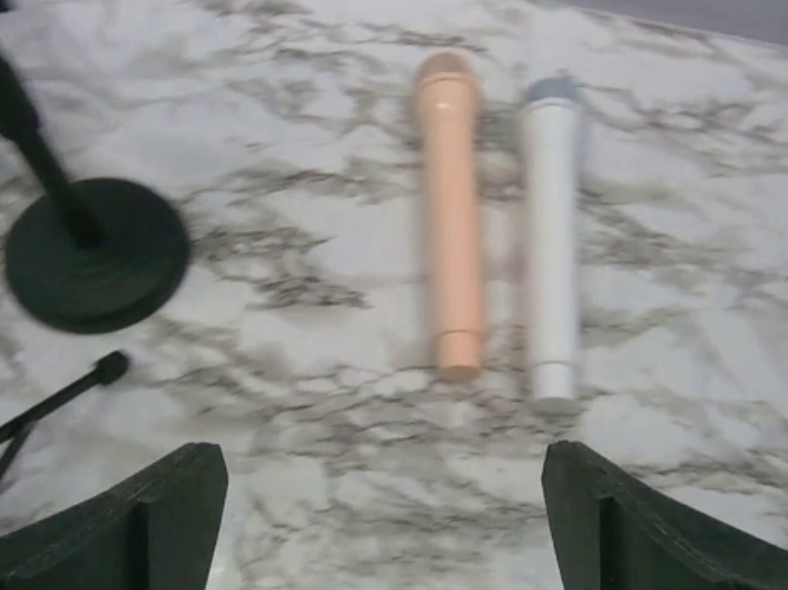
Input: Left/right offset of the black metal tripod stand @ x=98, y=252 with respect to the end effector? Reply in plain English.
Output: Looks like 17.7 centimetres left.
Input: How far apart are the fingertips and the round-base stand @ x=82, y=290? Reply in plain English.
Output: Around 30.2 centimetres to the round-base stand @ x=82, y=290.
Input: How far ahead, along the approach direction, is the black metal tripod stand @ x=98, y=252 from the gripper fingers? Reply in plain English.
Output: Still 22.6 centimetres.
